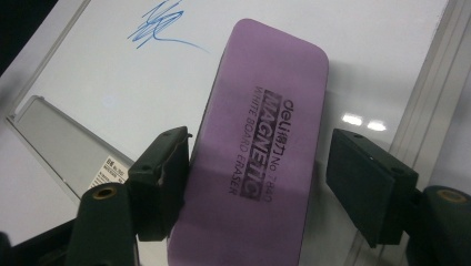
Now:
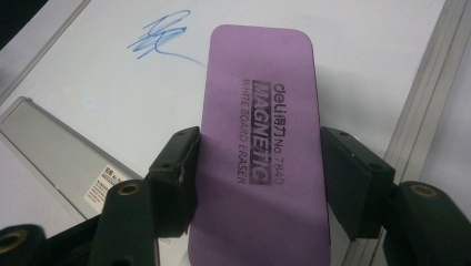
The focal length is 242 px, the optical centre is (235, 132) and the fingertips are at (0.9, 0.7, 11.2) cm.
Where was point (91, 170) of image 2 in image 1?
[94, 162]
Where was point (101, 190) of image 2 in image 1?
[103, 181]
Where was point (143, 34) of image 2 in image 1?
[142, 23]
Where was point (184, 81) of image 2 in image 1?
[182, 66]
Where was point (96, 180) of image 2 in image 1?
[98, 171]
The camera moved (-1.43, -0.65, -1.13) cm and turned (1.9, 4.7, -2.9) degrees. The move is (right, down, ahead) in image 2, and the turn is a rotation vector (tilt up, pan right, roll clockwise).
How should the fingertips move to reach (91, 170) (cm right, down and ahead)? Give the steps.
Same point in image 1: (94, 162)
Lens distortion: small
Without the rotation = (94, 162) rotated by (-1.9, -4.7, 2.9) degrees = (64, 164)
Parallax in x = 64 - 91 = -27 px
Pixels from centre = 64 - 235 = -171 px
Depth = (focal length · move right - pixels from centre · move ahead) / parallax = (242 · (-1.43) - (-171) · (-1.13)) / (-27) = (-346.06 - 193.23) / (-27) = -539.29 / (-27) = 20.0 cm
Right of the camera = (x - centre x) · depth / focal length = (91 - 235) · 20.0 / 242 = -11.9 cm
Down from the camera = (y - centre y) · depth / focal length = (170 - 132) · 20.0 / 242 = 3.1 cm
Offset = (right, down, depth) - fingertips = (-11.9, 3.1, 20.0) - (0.9, 0.7, 11.2) = (-12.8, 2.4, 8.8) cm
Between the fingers? no
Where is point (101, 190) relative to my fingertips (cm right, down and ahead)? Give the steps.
Same point in image 1: (103, 181)
Lens distortion: small
Without the rotation = (103, 181) rotated by (-1.9, -4.7, 2.9) degrees = (72, 184)
Parallax in x = 72 - 101 = -29 px
Pixels from centre = 72 - 235 = -163 px
Depth = (focal length · move right - pixels from centre · move ahead) / parallax = (242 · (-1.43) - (-163) · (-1.13)) / (-29) = (-346.06 - 184.19) / (-29) = -530.25 / (-29) = 18.3 cm
Right of the camera = (x - centre x) · depth / focal length = (101 - 235) · 18.3 / 242 = -10.1 cm
Down from the camera = (y - centre y) · depth / focal length = (190 - 132) · 18.3 / 242 = 4.4 cm
Offset = (right, down, depth) - fingertips = (-10.1, 4.4, 18.3) - (0.9, 0.7, 11.2) = (-11.0, 3.7, 7.1) cm
Between the fingers? no
